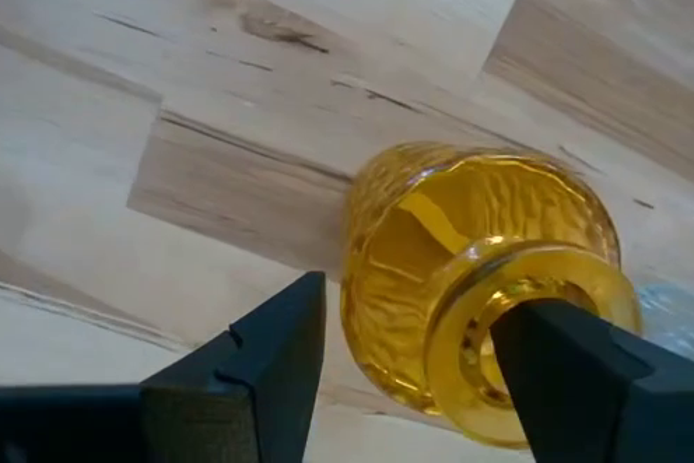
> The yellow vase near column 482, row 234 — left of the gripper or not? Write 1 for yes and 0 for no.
0
